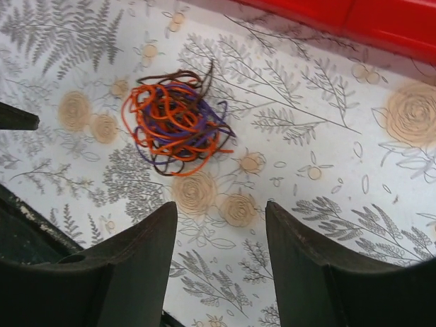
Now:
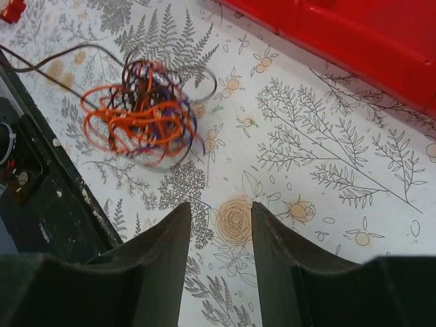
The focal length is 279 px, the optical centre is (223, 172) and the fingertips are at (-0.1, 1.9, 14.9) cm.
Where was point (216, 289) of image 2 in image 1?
[191, 263]
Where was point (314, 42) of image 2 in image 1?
out of view
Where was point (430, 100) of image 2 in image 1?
[344, 20]
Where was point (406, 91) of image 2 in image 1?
[322, 16]
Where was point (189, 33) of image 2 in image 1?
[85, 3]
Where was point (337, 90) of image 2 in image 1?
[257, 32]
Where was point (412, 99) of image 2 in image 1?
[330, 23]
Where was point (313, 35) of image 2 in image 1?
out of view
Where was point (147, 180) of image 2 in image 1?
[89, 177]
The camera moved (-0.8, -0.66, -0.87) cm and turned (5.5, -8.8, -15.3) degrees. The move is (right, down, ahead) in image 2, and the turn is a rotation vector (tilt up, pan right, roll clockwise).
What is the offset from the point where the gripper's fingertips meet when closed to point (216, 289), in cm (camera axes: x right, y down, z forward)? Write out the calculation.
In image 1: (191, 263)
Lens distortion: small
With the camera's turn undone = (191, 263) rotated by (-5.5, 8.8, 15.3) degrees = (206, 286)
Disparity in x = 206 - 216 = -10 px
Pixels from centre = 206 - 223 = -17 px
Depth = (focal length * move right - pixels from centre * move ahead) / disparity = (279 * (-0.8) - (-17) * (-0.87)) / (-10) = (-223.2 - 14.79) / (-10) = -237.99 / (-10) = 23.8 cm
Right of the camera = (x - centre x) * depth / focal length = (216 - 223) * 23.8 / 279 = -0.6 cm
Down from the camera = (y - centre y) * depth / focal length = (289 - 172) * 23.8 / 279 = 10.0 cm
From the fingertips = (right, down, depth) - fingertips = (-0.6, 10.0, 23.8) - (-0.1, 1.9, 14.9) = (-0.5, 8.1, 8.9) cm
Between the fingers? no
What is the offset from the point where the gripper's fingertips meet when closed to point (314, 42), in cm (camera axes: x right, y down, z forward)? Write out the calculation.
In image 1: out of view, so can't triangulate
Depth ≈ 20.1 cm
Right of the camera ≈ 6.7 cm
Down from the camera ≈ -9.5 cm
From the fingertips = (right, down, depth) - fingertips = (6.7, -9.5, 20.1) - (-0.1, 1.9, 14.9) = (6.8, -11.4, 5.2) cm
Between the fingers? no
